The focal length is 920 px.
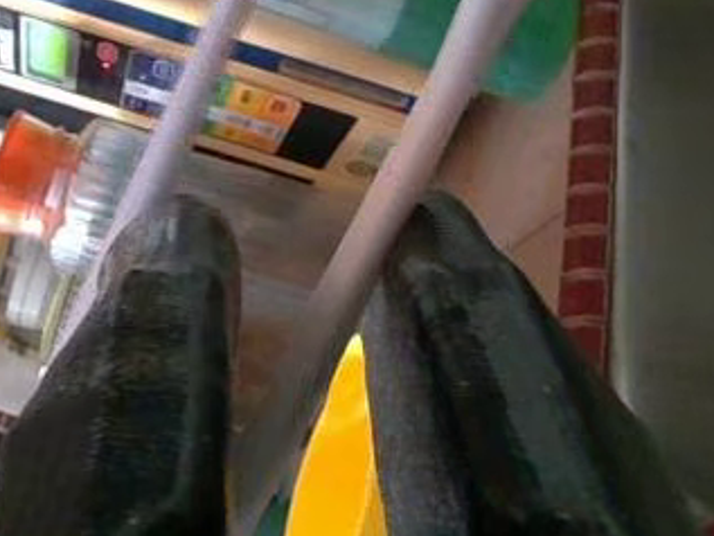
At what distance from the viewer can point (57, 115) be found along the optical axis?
56.6 cm

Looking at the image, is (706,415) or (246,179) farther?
(246,179)

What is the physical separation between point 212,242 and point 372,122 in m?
0.429

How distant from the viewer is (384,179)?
3.62 inches

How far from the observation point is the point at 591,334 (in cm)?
35.8

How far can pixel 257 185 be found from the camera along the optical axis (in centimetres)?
51.2

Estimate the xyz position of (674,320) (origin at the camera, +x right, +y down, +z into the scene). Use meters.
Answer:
(0.117, 0.018, 0.362)

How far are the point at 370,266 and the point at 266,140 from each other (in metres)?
0.463

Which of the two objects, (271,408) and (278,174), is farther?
(278,174)

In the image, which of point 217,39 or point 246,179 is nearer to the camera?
point 217,39

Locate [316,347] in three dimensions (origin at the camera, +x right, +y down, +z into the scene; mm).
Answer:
(-4, 8, 89)

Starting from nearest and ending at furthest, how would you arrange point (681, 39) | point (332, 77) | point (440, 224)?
point (440, 224), point (681, 39), point (332, 77)

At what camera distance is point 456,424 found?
6.7cm

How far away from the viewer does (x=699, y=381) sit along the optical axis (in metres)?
0.351

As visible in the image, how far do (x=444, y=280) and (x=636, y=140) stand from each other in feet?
1.107

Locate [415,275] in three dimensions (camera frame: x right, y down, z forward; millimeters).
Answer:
(5, 0, 81)

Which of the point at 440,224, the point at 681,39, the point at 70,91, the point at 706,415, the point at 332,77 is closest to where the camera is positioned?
the point at 440,224

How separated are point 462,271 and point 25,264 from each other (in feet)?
2.922

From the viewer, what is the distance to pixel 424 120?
3.66 inches

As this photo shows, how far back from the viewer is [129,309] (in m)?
0.070

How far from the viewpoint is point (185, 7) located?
1.437 ft

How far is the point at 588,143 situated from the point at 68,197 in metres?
0.271

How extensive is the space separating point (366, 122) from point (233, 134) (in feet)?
0.285
